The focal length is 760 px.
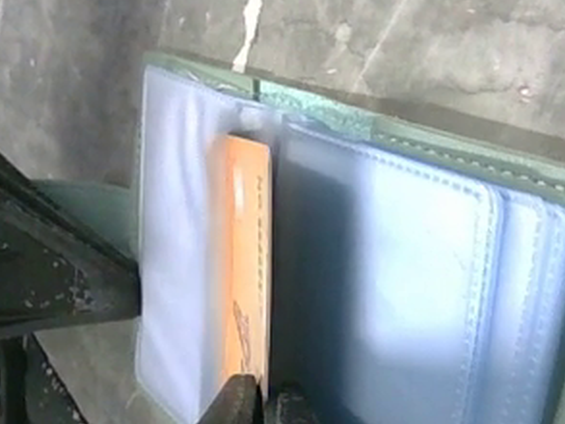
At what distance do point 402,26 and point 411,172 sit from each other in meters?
0.03

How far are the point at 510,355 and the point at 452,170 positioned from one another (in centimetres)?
2.9

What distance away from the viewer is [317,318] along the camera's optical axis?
0.15m

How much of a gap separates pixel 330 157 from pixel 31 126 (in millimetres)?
205

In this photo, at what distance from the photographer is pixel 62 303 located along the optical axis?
0.22 meters

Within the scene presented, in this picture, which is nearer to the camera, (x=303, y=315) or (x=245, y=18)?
(x=303, y=315)

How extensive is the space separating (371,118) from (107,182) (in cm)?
13.3

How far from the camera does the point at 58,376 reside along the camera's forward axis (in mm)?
314

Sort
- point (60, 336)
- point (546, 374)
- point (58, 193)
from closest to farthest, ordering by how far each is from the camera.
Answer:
point (546, 374)
point (58, 193)
point (60, 336)

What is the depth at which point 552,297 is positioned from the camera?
9.9cm

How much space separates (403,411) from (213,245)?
0.07 m

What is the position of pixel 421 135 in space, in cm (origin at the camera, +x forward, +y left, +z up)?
(12.8, -2.3, 1.2)

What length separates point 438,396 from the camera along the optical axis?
4.69 inches

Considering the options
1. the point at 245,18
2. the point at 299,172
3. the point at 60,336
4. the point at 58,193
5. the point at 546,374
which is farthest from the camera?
the point at 60,336

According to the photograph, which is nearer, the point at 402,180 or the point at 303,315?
the point at 402,180

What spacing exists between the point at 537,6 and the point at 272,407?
76 mm

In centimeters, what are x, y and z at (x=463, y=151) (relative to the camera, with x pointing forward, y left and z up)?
(11.9, -2.8, 0.9)

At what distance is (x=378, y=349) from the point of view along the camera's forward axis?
0.13 metres

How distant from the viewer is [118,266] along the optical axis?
215 mm

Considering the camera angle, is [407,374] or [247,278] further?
[247,278]

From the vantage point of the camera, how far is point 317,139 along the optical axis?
0.472 ft

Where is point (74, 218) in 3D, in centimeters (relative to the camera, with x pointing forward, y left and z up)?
(22.0, 6.0, -0.2)

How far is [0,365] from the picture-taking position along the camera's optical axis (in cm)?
35.0
